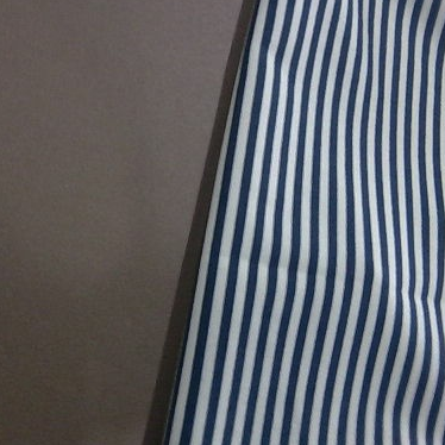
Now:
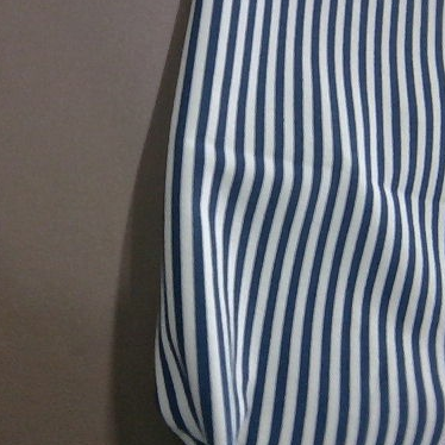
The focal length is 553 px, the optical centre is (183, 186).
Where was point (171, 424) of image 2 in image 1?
out of view
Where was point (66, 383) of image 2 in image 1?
out of view
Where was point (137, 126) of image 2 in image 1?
[175, 235]
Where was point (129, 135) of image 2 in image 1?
[167, 243]
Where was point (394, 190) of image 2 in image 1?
[424, 299]
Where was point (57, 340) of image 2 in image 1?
out of view
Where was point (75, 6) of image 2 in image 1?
[119, 118]
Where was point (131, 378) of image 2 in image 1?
out of view
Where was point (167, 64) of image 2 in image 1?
[204, 173]
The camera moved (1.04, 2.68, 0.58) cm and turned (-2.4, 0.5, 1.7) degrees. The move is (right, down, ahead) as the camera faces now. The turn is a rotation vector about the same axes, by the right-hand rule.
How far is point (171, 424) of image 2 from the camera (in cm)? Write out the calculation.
Same point in image 1: out of view, so can't triangulate
Depth by eye ≈ 15.8 cm
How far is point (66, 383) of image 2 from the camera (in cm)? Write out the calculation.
Same point in image 1: out of view, so can't triangulate
Depth by eye ≈ 15.7 cm
